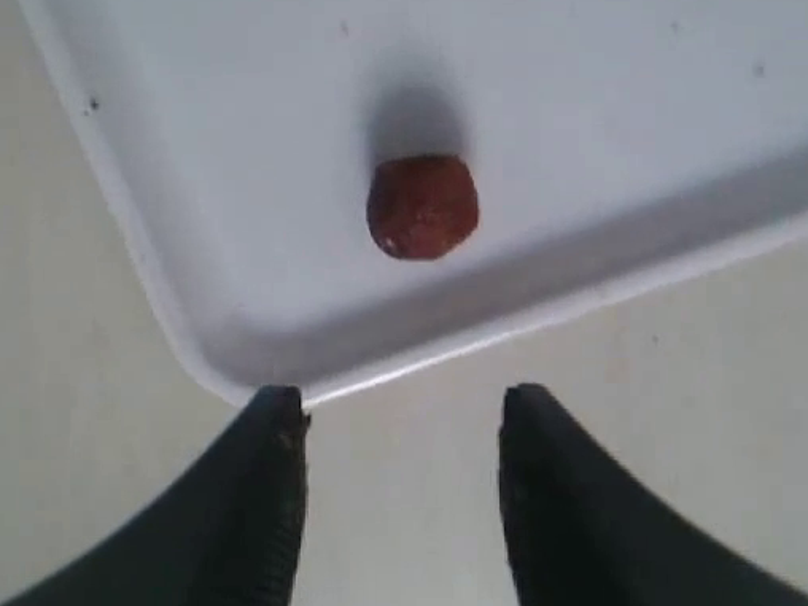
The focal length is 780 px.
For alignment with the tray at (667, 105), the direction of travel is right.
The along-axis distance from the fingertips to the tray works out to ten centimetres.
